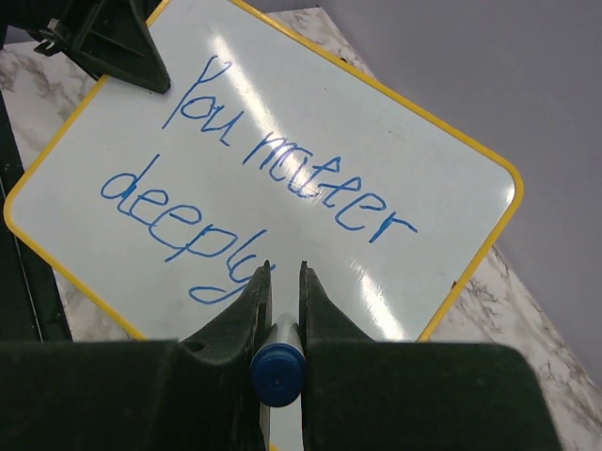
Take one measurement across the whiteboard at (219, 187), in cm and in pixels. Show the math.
Actual span ≈ 34.2 cm
Edges: (83, 104), (438, 320)
Span in pixels = √((438 − 83)² + (320 − 104)²) = 416 px
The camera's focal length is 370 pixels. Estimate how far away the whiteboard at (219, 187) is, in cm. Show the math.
Distance from the camera = focal length × actual span / span in pixels = 370 × 34.2 / 416 = 30.4 cm
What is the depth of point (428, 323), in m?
0.264
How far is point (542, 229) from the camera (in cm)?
62.8
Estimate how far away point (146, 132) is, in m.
0.311
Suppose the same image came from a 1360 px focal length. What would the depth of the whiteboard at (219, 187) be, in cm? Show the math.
Distance from the camera = focal length × actual span / span in pixels = 1360 × 34.2 / 416 = 111.8 cm
